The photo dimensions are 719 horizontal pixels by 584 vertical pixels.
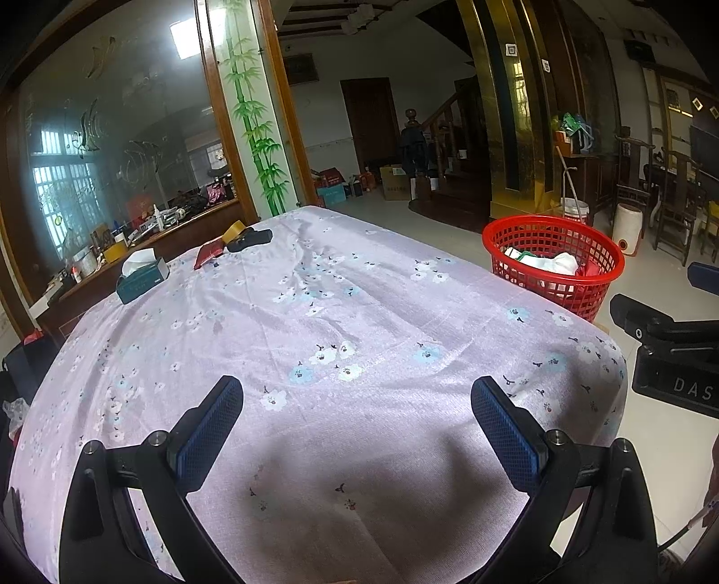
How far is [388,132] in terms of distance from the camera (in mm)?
4353

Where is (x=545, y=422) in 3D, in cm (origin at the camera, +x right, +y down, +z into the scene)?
(11.8, 7.8, 13.0)

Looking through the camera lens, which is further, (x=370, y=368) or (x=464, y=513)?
(x=370, y=368)

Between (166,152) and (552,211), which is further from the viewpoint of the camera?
(552,211)

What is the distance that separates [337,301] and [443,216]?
2.655 meters

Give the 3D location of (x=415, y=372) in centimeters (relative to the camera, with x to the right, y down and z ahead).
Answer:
(4.5, 5.8, 20.7)

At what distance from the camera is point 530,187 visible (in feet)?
4.967

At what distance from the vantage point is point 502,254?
280 mm

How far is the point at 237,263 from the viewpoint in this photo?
1.737ft

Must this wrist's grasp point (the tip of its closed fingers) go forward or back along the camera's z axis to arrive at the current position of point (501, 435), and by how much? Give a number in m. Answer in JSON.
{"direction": "back", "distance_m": 0.056}

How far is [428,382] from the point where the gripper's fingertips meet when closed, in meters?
0.089

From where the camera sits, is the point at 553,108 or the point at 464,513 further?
the point at 553,108

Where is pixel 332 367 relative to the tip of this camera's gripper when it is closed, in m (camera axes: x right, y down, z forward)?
(-0.022, 0.025, 0.102)

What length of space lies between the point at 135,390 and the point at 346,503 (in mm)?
296

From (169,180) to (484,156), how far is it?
2.999m

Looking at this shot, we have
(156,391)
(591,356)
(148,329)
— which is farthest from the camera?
(148,329)

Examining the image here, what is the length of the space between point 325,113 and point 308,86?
23.25 inches

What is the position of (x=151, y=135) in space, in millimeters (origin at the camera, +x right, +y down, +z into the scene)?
(-841, -660, 735)

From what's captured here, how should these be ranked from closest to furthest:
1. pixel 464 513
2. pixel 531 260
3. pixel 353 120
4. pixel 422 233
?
pixel 464 513 < pixel 531 260 < pixel 422 233 < pixel 353 120

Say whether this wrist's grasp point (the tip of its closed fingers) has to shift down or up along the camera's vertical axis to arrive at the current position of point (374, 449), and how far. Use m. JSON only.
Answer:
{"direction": "down", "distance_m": 0.062}

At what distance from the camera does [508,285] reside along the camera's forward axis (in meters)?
0.267

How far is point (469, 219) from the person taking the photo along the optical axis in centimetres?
235.0

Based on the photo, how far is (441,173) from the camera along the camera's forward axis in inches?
115.01

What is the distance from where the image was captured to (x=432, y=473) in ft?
0.432

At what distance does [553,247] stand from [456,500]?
41.1 cm

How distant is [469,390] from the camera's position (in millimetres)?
178

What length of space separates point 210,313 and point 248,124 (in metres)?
0.953
